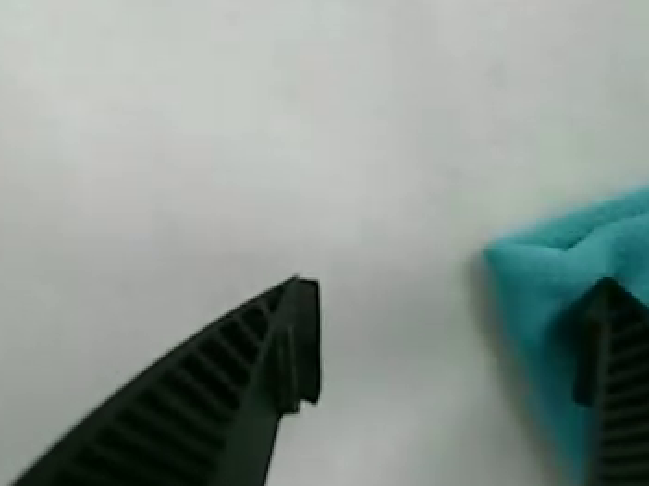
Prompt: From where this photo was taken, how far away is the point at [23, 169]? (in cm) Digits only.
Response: 13.3

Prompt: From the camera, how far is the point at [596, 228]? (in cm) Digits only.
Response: 12.7

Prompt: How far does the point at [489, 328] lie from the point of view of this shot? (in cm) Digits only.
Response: 13.4

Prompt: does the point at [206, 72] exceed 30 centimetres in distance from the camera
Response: Nope

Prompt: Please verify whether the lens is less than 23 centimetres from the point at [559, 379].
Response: Yep

